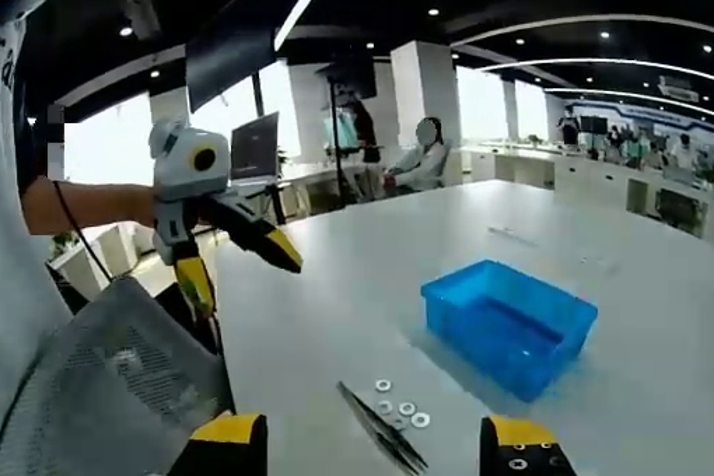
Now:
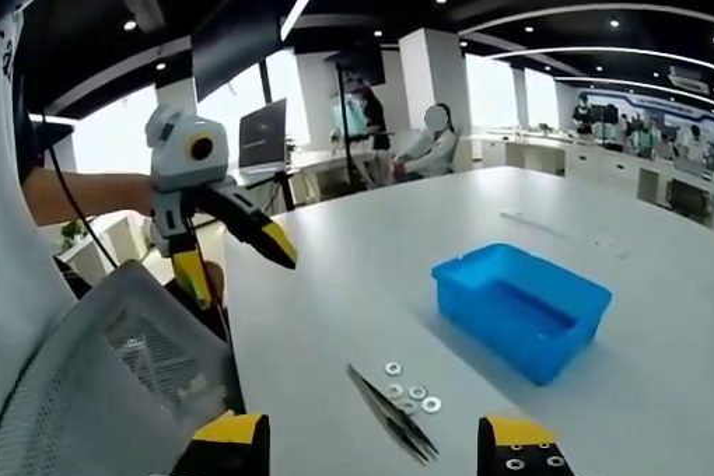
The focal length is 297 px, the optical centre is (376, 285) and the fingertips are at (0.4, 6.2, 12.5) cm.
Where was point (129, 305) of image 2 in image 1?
[123, 319]
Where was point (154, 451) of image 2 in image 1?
[147, 460]
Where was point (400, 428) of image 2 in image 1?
[390, 443]
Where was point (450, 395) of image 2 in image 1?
[439, 411]
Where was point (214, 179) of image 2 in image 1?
[216, 190]
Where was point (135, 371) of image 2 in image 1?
[128, 383]
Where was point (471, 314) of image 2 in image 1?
[459, 331]
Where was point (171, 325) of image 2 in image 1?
[163, 338]
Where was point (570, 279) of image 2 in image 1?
[557, 295]
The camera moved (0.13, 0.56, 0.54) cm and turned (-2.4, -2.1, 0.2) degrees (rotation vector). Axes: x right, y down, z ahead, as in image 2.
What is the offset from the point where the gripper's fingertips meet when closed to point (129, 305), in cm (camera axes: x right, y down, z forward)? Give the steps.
In image 1: (123, 319)
Lens distortion: too large to triangulate
Depth by eye ≈ 21.1 cm
Right of the camera ≈ -23.7 cm
Down from the camera ≈ 1.9 cm
Offset = (right, down, depth) - fingertips = (-23.7, 1.9, 21.1) - (0.4, 6.2, 12.5) = (-24.1, -4.3, 8.6) cm
Is that point where the fingertips would close? no
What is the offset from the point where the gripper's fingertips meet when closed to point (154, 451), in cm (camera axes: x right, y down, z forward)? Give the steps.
In image 1: (147, 460)
Lens distortion: too large to triangulate
Depth by eye ≈ 15.4 cm
Right of the camera ≈ -17.2 cm
Down from the camera ≈ 12.9 cm
Offset = (right, down, depth) - fingertips = (-17.2, 12.9, 15.4) - (0.4, 6.2, 12.5) = (-17.6, 6.7, 2.9) cm
Is that point where the fingertips would close? no
